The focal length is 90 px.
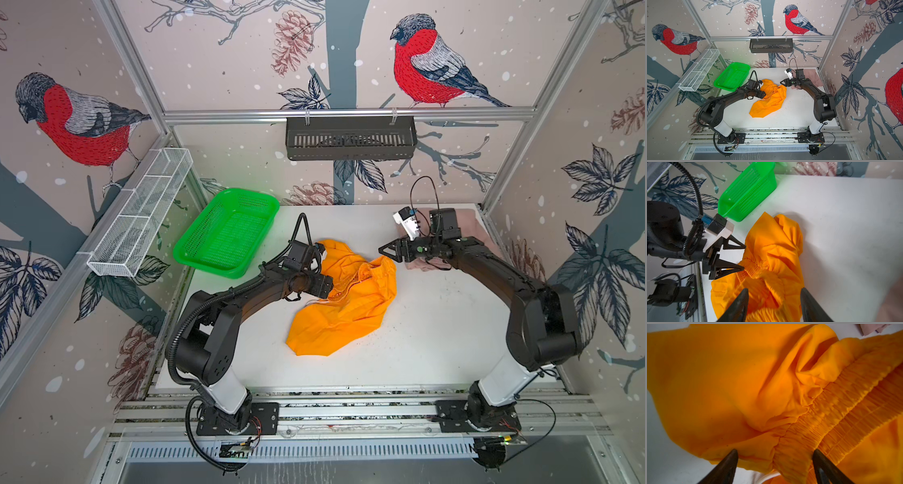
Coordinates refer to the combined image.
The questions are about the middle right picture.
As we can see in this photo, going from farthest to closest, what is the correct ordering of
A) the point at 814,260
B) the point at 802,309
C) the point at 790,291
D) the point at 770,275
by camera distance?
the point at 814,260 > the point at 770,275 > the point at 790,291 > the point at 802,309

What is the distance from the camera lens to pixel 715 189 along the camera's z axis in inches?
23.21

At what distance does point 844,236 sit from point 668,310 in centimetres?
89.7

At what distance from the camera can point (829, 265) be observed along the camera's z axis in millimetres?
228

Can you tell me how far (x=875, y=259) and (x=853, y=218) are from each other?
4.27 inches

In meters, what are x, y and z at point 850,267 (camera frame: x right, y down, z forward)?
(0.174, 0.059, 0.207)

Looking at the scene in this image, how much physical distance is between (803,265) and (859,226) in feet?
0.563

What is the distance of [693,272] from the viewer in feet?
1.800

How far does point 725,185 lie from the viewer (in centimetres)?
61.1

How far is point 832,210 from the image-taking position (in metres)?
0.283

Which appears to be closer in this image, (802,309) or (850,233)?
(802,309)

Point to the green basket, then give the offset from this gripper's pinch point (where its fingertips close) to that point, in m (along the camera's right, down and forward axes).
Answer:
[749, 189], offset (-0.115, -0.269, 0.319)

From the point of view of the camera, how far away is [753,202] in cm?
47.6

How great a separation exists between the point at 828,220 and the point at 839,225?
0.104 ft

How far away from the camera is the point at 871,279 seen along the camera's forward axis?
18.3 cm

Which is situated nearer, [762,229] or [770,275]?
[770,275]

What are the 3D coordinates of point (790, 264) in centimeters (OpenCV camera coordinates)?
(3.9, 5.6, 22.7)

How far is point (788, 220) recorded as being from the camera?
0.281m
